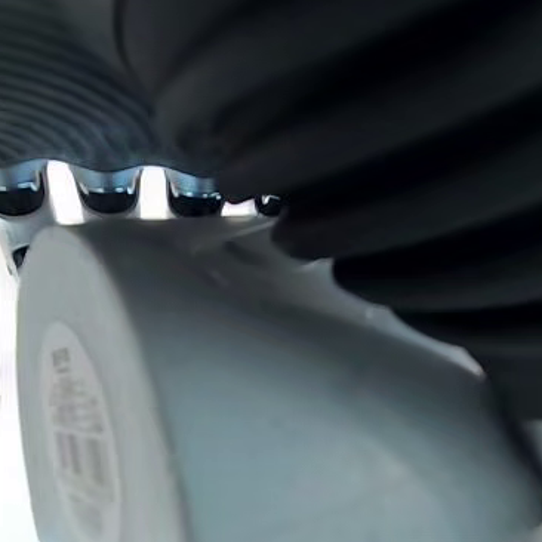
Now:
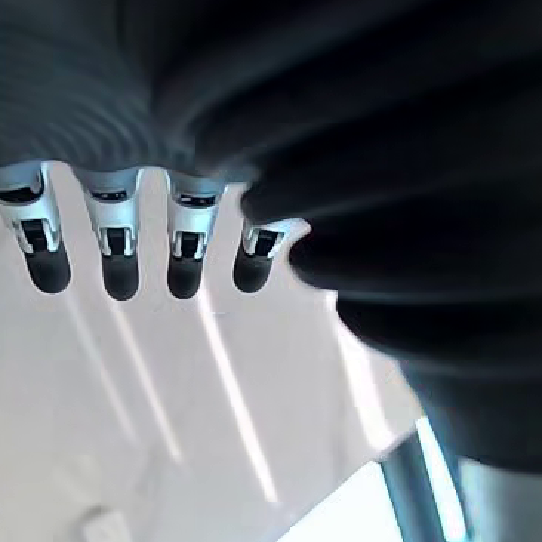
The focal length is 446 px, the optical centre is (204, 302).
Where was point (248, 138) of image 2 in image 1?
on the gripper
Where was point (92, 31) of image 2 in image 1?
on the gripper
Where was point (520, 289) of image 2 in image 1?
on the gripper
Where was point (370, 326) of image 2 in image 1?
on the gripper
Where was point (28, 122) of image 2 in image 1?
on the gripper
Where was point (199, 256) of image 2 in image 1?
moved
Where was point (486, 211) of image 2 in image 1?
on the gripper
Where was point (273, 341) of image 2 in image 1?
hidden
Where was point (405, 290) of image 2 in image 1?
on the gripper
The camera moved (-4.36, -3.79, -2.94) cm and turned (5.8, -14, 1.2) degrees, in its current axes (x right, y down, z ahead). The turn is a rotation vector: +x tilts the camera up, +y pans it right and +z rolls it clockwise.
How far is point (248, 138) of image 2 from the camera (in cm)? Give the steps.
Same point in image 1: it moves with the camera, so can't triangulate
Estimated depth ≈ 6.7 cm
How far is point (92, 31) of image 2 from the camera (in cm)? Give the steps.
Same point in image 1: it moves with the camera, so can't triangulate
Estimated depth ≈ 5.9 cm
